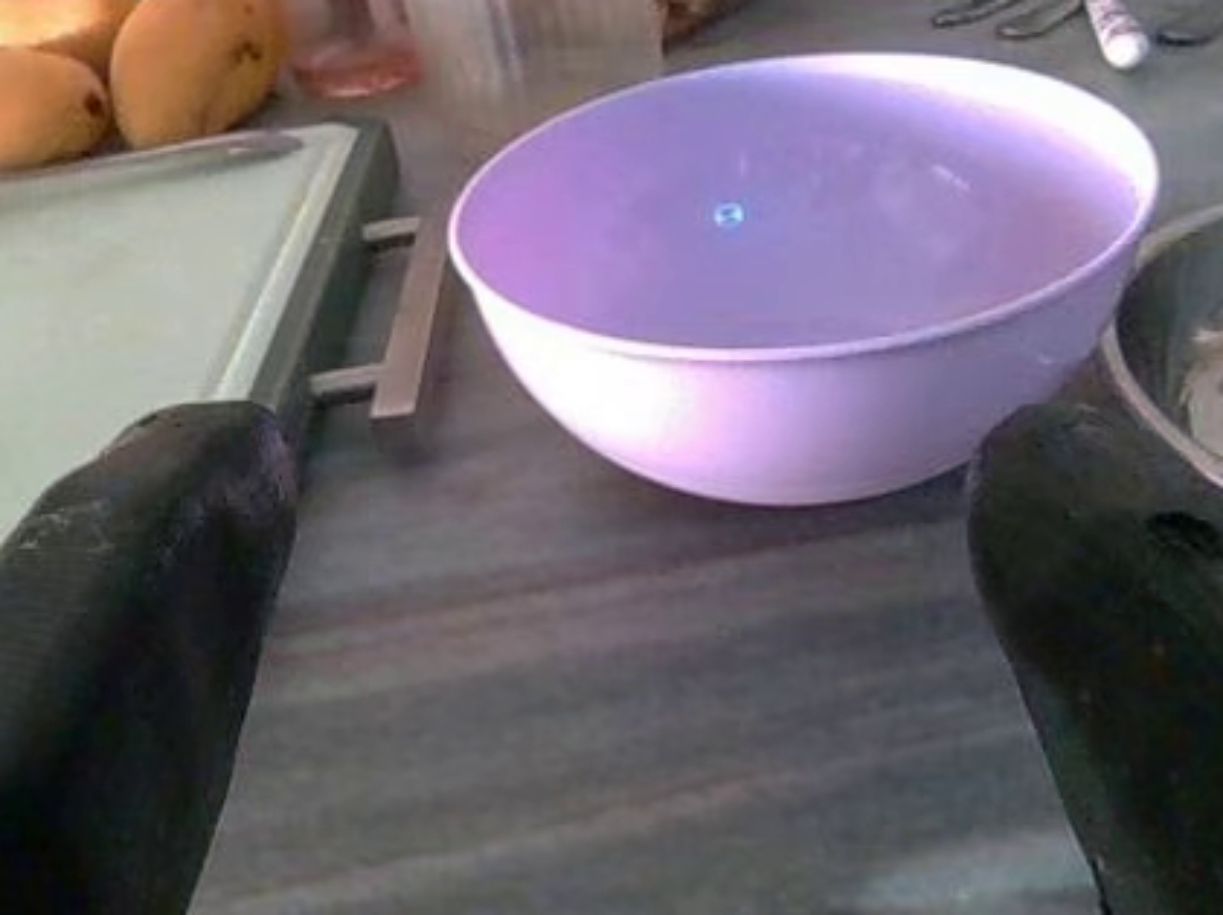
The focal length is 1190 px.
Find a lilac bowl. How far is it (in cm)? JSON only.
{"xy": [800, 259], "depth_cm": 28.5}
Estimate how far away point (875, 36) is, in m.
0.48
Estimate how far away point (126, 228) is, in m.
0.39
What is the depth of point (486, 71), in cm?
40.2
